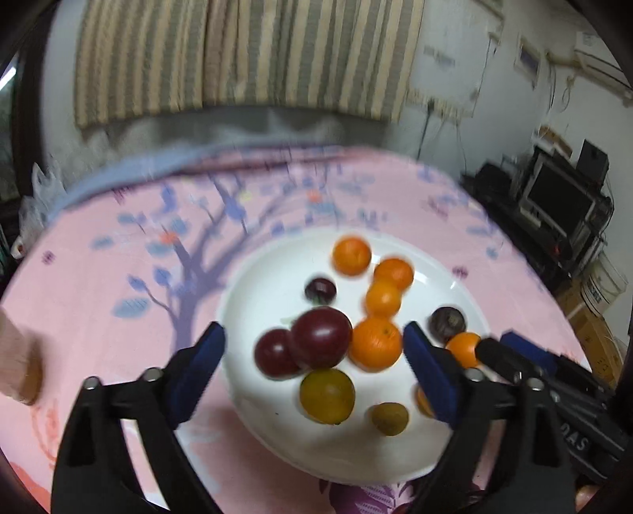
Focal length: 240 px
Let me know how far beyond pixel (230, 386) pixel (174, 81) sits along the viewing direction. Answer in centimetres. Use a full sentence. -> Relative to pixel (230, 386), pixel (174, 81) is further back by 44.8 centimeters.
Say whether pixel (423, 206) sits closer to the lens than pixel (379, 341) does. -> No.
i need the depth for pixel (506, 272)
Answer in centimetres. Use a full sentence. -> By my estimate, pixel (506, 272) is 31.7 centimeters from the camera.
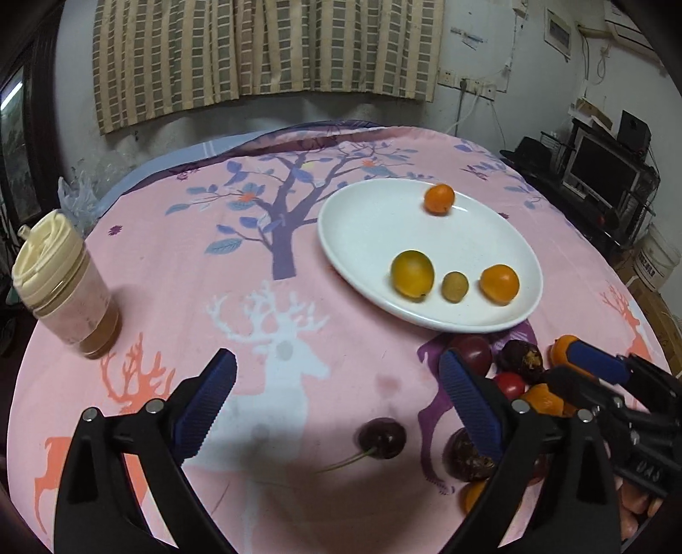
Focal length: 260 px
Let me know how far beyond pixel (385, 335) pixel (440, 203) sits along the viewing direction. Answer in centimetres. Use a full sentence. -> Relative to pixel (385, 335), pixel (440, 203) is further back by 11.0 centimeters.
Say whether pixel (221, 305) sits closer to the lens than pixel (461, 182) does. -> Yes.
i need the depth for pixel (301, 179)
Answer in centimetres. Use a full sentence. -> By my estimate, pixel (301, 179) is 40.2 centimeters from the camera.
